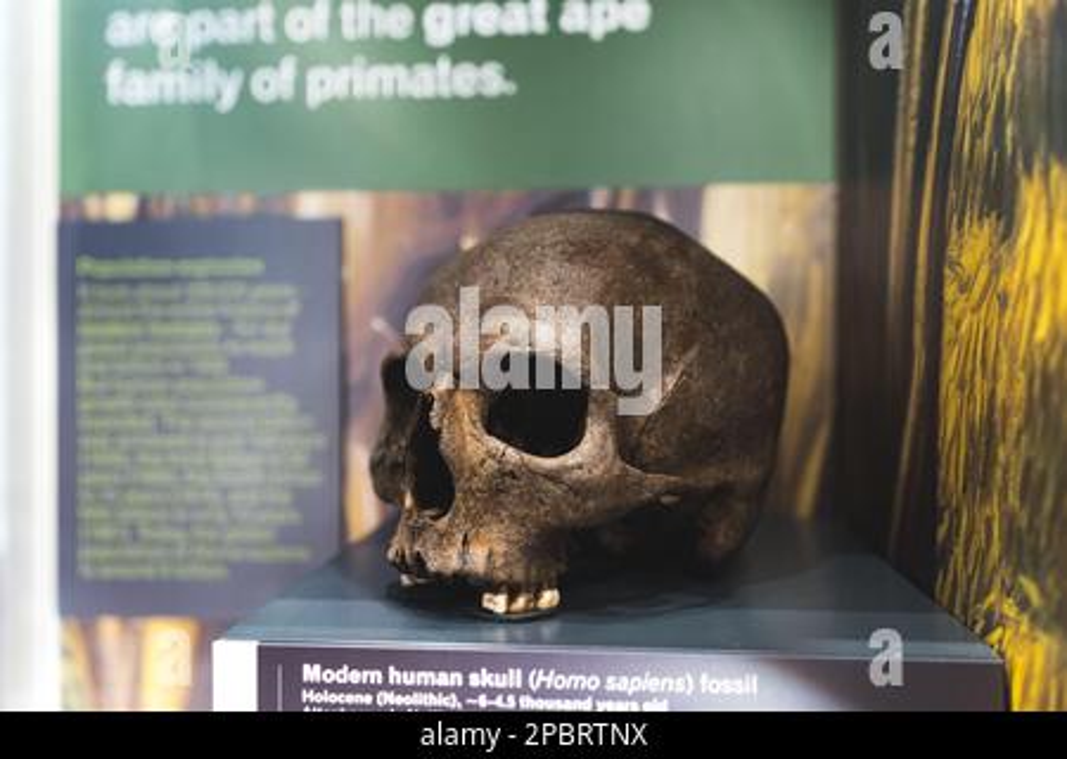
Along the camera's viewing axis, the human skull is 612 millimeters out.
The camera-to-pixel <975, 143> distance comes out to 601 millimeters.
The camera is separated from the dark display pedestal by 586 millimeters.
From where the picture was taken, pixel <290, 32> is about 682 millimeters away.
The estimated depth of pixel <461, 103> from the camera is 687 millimeters.
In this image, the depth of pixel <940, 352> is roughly 637 millimeters.
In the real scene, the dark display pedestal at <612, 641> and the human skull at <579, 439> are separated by 81 millimeters, point to point.
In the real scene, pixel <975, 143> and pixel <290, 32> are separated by 298 millimeters, point to point.
